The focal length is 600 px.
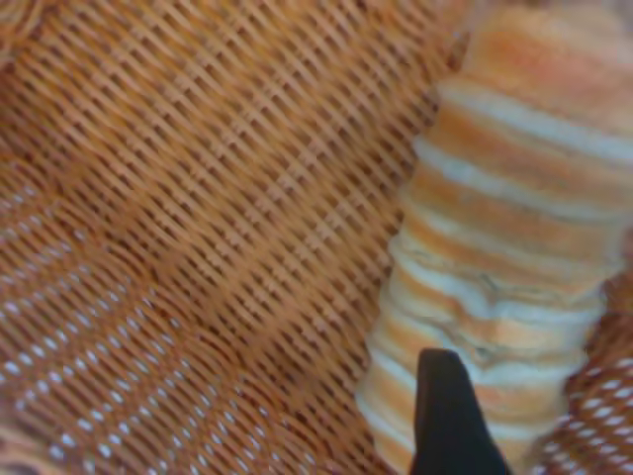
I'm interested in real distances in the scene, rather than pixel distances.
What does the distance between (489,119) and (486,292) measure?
0.044 metres

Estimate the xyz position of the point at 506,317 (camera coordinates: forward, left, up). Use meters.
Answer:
(0.156, -0.050, -0.019)

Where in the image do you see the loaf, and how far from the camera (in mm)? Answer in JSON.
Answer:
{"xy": [514, 227], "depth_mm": 152}

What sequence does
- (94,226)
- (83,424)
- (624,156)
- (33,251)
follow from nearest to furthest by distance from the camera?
(624,156) < (83,424) < (33,251) < (94,226)

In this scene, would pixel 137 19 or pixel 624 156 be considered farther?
pixel 137 19

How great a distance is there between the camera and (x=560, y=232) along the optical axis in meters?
0.150

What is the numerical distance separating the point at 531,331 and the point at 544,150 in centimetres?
4.7

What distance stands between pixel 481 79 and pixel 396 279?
0.060 m

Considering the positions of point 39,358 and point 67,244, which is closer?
point 39,358

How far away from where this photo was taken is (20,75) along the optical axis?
217mm

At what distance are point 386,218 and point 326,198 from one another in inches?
0.87

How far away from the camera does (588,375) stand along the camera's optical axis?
0.729 ft

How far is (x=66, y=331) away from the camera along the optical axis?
0.187 meters

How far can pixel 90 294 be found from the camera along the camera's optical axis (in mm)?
201

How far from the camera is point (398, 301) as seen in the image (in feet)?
0.567

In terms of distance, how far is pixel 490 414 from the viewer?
0.165 m

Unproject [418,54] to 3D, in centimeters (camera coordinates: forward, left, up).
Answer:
(20.6, -3.7, 6.4)

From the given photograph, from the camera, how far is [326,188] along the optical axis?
0.213m
